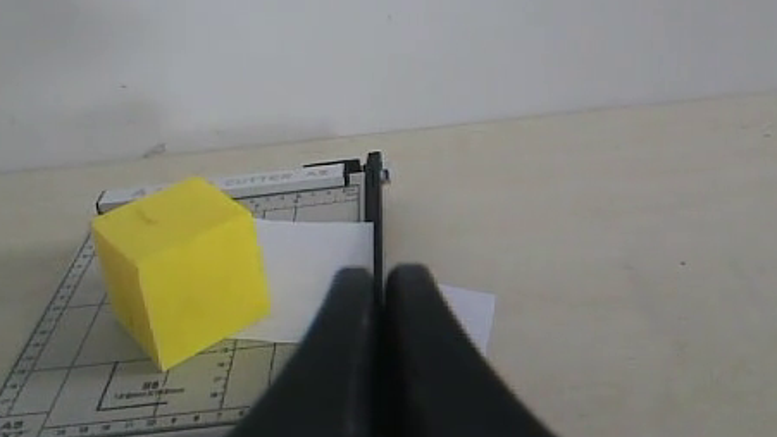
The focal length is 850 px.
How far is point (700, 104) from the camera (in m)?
0.692
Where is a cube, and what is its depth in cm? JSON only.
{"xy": [178, 255], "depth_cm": 39.6}
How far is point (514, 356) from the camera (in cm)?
44.2
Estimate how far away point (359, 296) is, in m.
0.104
